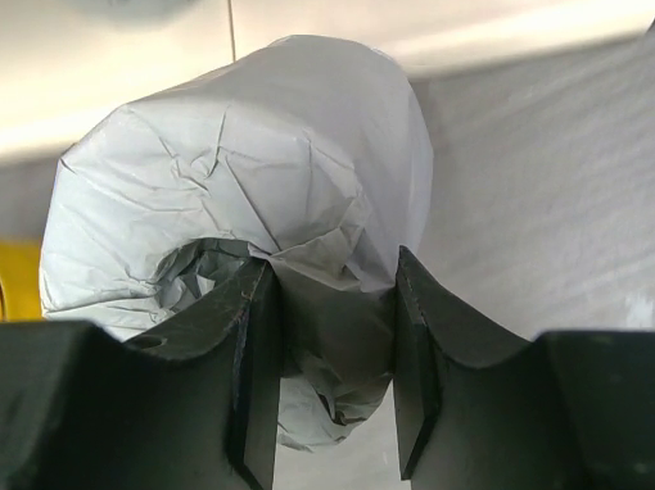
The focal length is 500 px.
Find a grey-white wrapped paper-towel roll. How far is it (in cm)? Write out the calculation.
Location: (244, 180)
Opposite edges: (115, 112), (393, 316)
Size in the image = √((393 - 115)² + (316 - 112)²) = 345 px
Real size ≈ 8.1 cm
Depth = focal length · real size / size in the image = 500 · 8.1 / 345 = 11.7 cm
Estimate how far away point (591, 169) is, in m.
0.269
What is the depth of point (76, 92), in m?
0.325
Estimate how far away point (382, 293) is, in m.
0.121
